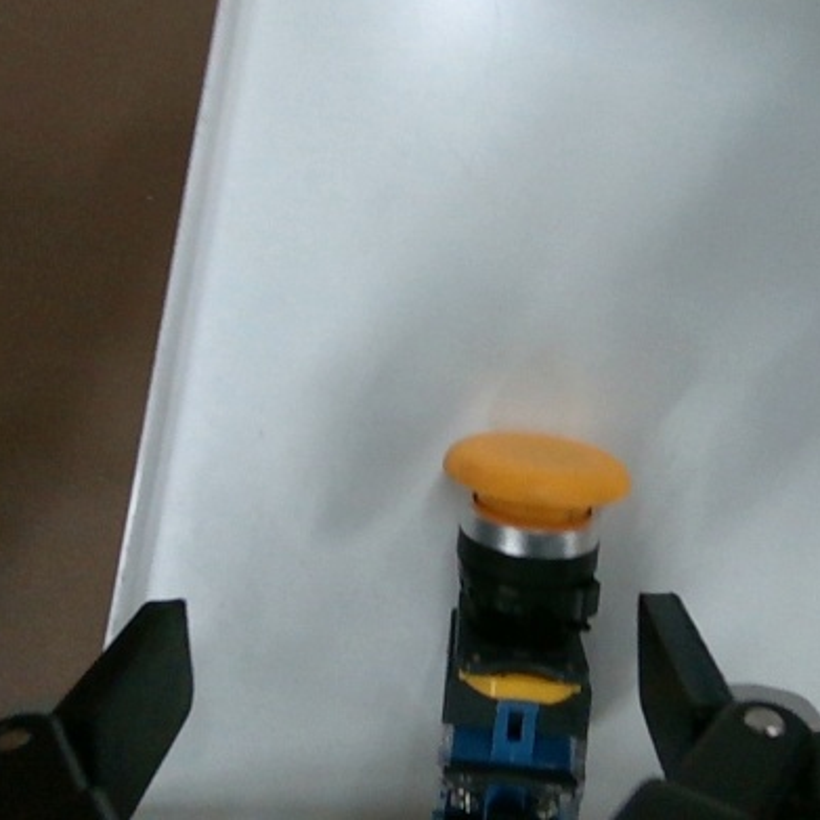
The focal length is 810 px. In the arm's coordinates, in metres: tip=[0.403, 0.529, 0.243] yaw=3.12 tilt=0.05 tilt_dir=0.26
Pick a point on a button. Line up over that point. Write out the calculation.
Button: at (531, 590)
Spot straight below the gripper: (438, 502)
Offset right in the picture ≈ 0.024 m
Offset up in the picture ≈ -0.006 m
Picture right, in the arm's axes = (cos(yaw), sin(yaw)) = (cos(3.12), sin(3.12)) = (-1.000, 0.022)
Picture up, in the arm's axes = (-sin(yaw), cos(yaw)) = (-0.022, -1.000)
Move = offset right × picture right + offset up × picture up = 0.024 × (-1.000, 0.022) + (-0.006) × (-0.022, -1.000) = (-0.024, 0.007) m
Target = tip + move = (0.403, 0.529) + (-0.024, 0.007) = (0.379, 0.536) m
Length of the move = √((-0.024)² + 0.007²) = 0.025 m
Lined up to begin with (within 0.02 m)? 0.025 ≥ 0.02, so no
